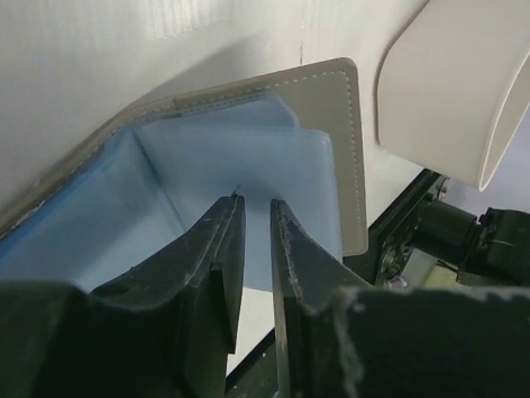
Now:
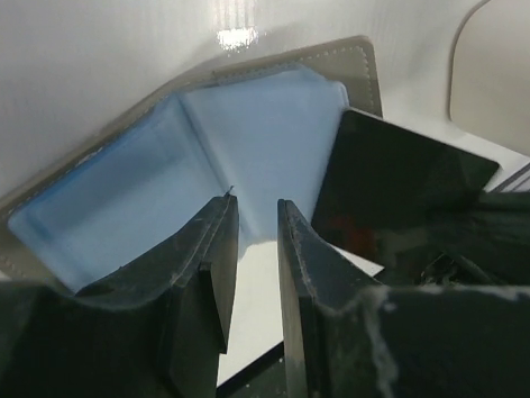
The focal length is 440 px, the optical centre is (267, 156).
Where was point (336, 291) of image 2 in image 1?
on the gripper
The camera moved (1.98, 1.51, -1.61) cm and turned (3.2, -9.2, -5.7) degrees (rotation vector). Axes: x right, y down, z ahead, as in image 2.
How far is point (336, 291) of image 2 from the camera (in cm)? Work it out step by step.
Match in image 1: it moves with the camera, so can't triangulate
Estimated depth ≈ 7.2 cm
